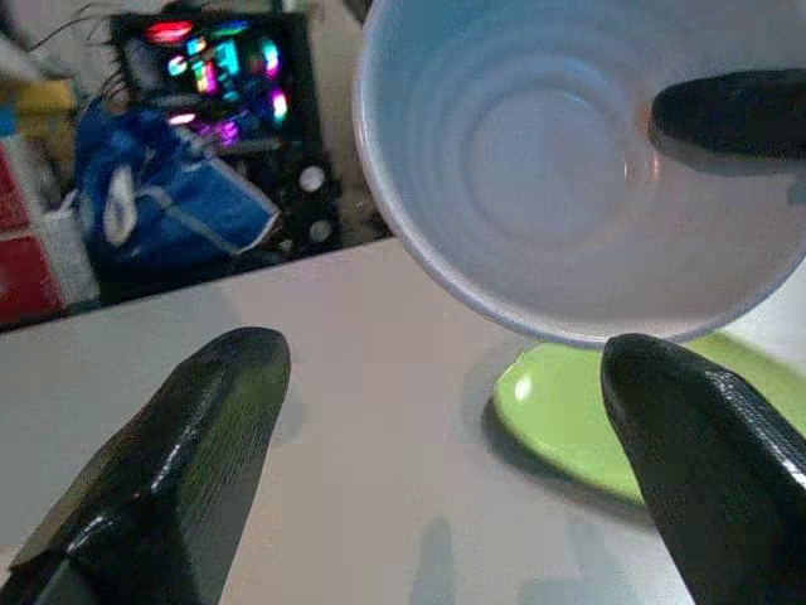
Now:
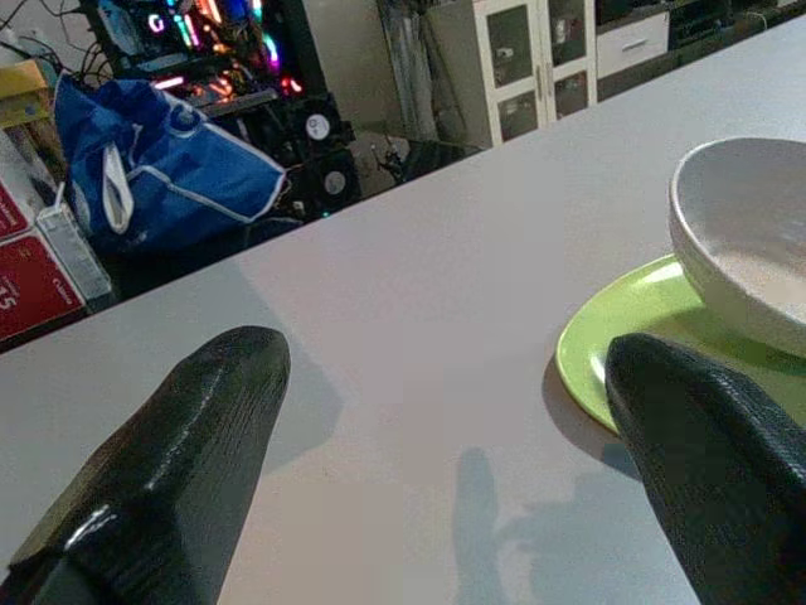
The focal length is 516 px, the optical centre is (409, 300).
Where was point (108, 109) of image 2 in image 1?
[127, 134]
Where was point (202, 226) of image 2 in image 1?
[192, 250]
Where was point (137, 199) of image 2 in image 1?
[138, 217]
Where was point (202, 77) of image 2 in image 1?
[211, 119]
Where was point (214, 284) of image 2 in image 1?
[198, 303]
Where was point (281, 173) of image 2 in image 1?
[273, 214]
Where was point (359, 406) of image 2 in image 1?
[319, 417]
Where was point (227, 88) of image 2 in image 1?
[230, 132]
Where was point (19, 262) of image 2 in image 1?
[15, 258]
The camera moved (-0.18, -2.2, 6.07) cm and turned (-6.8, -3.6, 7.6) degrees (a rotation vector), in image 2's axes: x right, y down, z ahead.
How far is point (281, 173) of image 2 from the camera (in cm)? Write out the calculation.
Match in image 1: (273, 214)
Lens distortion: small
Corrected for the turn = (273, 214) rotated by (6.8, 3.6, -7.6) degrees = (290, 169)
Disparity in x = 290 - 281 = 9 px, too small to triangulate
Depth ~ 79.0 cm
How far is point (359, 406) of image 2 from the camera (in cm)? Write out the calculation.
Match in image 1: (319, 417)
Lens distortion: small
Corrected for the turn = (319, 417) rotated by (6.8, 3.6, -7.6) degrees = (365, 362)
Disparity in y = 362 - 406 = -44 px
Pixels from centre = 362 - 300 = 62 px
Depth = (focal length * move down - pixels from centre * move ahead) / disparity = (516 * (-2.2) - 62 * 6.07) / (-44) = (-1135.2 - 376.34) / (-44) = -1511.54 / (-44) = 34.4 cm
